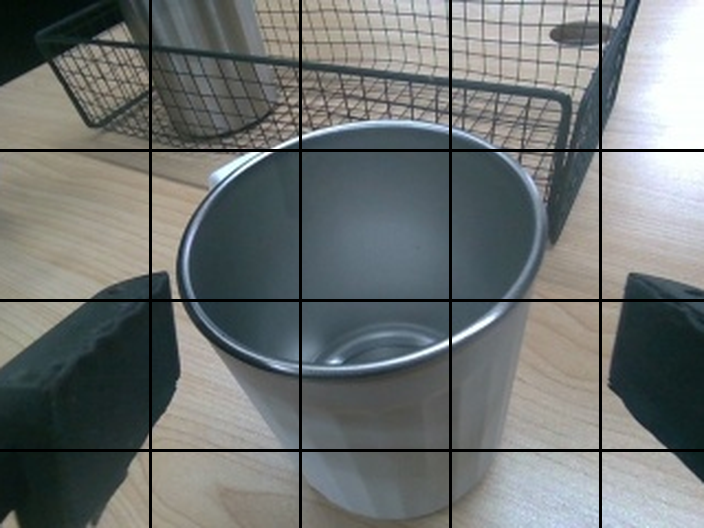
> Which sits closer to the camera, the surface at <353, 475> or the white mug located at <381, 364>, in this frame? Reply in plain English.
The white mug located at <381, 364>.
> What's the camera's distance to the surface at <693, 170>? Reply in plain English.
The camera is 25.5 cm from the surface at <693, 170>.
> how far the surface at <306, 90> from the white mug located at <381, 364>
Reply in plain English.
Somewhere around 34.1 cm.
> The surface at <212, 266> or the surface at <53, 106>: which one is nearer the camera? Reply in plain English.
Should be the surface at <212, 266>.
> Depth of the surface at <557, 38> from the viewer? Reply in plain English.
Its depth is about 39.5 cm.
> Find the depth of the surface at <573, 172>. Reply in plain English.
Maybe 22.3 cm.
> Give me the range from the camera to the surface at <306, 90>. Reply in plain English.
38.6 cm.
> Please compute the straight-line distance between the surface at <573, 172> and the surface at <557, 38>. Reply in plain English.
approx 23.4 cm
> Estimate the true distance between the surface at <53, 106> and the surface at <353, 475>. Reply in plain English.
It comes to 48.7 cm.
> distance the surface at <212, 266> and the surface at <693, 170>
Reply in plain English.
Close to 25.9 cm.
